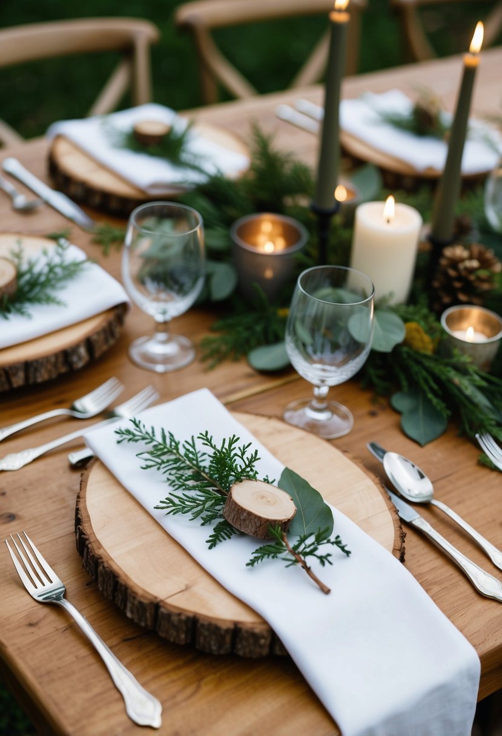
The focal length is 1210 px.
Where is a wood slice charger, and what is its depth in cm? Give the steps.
Pixel: (178, 576)
Edge pixels: (97, 583), (382, 490)
Size in the image = √((382 − 97)² + (583 − 490)²) = 300 px
Real size ≈ 24.6 cm
Depth = focal length × real size ÷ size in the image = 1210 × 24.6 ÷ 300 = 99.2 cm
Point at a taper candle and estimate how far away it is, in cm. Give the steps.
Pixel: (455, 149)
Edge pixels: (439, 246), (479, 23)
Size in the image = √((479 − 439)² + (246 − 23)²) = 227 px
Real size ≈ 24.2 cm
Depth = focal length × real size ÷ size in the image = 1210 × 24.2 ÷ 227 = 129.0 cm
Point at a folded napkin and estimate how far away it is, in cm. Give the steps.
Pixel: (143, 162)
Edge pixels: (49, 128), (241, 170)
Size in the image = √((241 − 49)² + (170 − 128)²) = 197 px
Real size ≈ 25.3 cm
Depth = focal length × real size ÷ size in the image = 1210 × 25.3 ÷ 197 = 155.4 cm
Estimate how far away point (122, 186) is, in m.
1.51
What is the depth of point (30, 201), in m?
1.50
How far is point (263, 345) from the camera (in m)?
1.30
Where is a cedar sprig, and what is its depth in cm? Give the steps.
Pixel: (214, 486)
Edge pixels: (119, 428), (329, 589)
Size in the image = √((329 − 119)² + (589 − 428)²) = 265 px
Real size ≈ 22.5 cm
Depth = focal length × real size ÷ size in the image = 1210 × 22.5 ÷ 265 = 102.7 cm
